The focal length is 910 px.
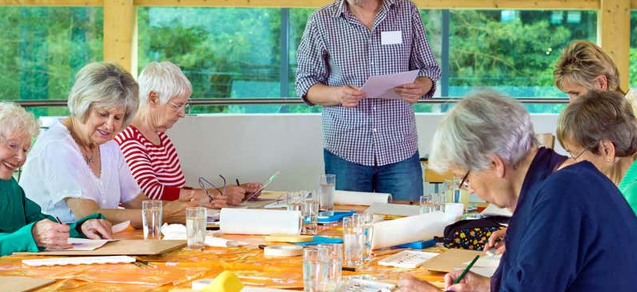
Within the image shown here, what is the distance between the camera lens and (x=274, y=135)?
6950mm

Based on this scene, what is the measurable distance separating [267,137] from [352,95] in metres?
2.71

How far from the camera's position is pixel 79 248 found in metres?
2.70

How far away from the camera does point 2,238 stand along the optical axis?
2721mm

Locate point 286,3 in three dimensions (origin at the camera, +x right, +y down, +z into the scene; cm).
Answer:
(-29, -130, 829)

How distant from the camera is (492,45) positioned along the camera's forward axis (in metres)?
8.73

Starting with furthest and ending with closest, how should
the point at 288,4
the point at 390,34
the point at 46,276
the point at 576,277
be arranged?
1. the point at 288,4
2. the point at 390,34
3. the point at 46,276
4. the point at 576,277

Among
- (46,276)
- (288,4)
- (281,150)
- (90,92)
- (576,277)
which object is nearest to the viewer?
(576,277)

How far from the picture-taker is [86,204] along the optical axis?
131 inches

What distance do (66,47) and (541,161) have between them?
747cm

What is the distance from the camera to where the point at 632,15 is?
8705mm

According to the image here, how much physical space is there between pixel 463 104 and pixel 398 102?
2.53m

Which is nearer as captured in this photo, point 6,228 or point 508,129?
point 508,129

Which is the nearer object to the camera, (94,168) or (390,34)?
(94,168)

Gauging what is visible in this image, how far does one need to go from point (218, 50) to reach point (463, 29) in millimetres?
2343

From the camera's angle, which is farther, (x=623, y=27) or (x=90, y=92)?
(x=623, y=27)

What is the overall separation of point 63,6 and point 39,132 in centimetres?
563

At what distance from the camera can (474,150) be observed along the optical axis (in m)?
2.03

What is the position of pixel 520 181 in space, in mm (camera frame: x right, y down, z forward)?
(465, 82, 2104)

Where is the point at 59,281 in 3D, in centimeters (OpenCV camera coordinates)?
(-64, 34, 226)

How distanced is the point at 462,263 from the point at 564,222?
0.72 metres

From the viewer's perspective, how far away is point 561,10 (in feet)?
28.4

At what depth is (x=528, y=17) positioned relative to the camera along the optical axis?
874cm
